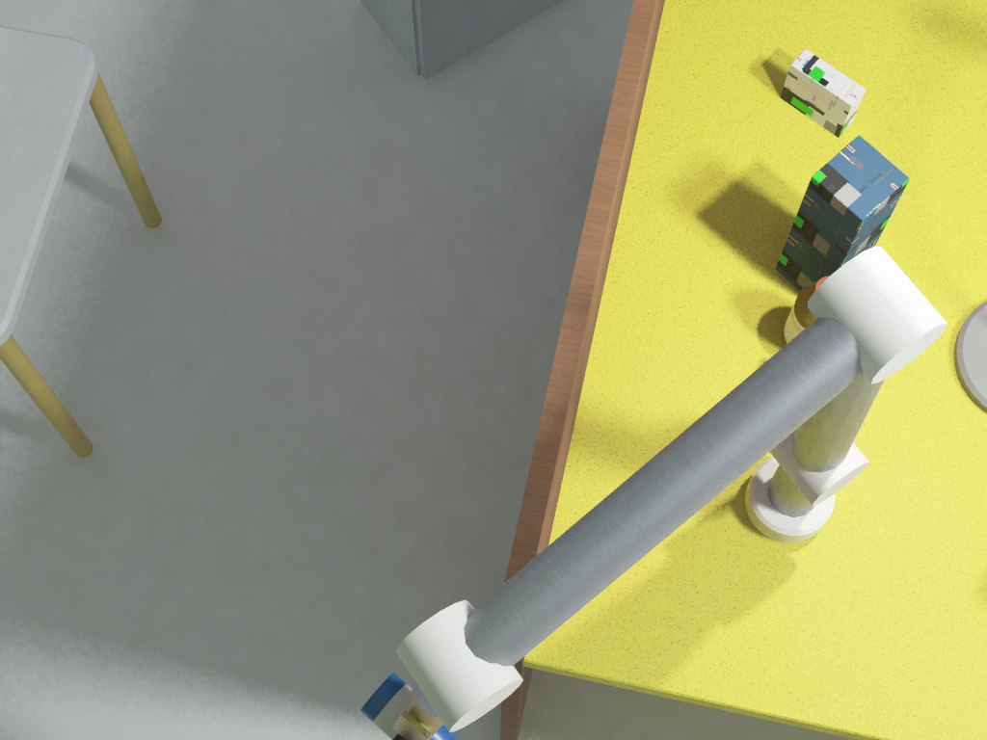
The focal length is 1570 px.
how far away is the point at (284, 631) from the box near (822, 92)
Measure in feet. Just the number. 3.4
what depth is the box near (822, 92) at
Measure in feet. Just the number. 5.7
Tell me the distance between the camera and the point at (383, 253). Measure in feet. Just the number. 7.9
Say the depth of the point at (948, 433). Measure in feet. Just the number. 5.4
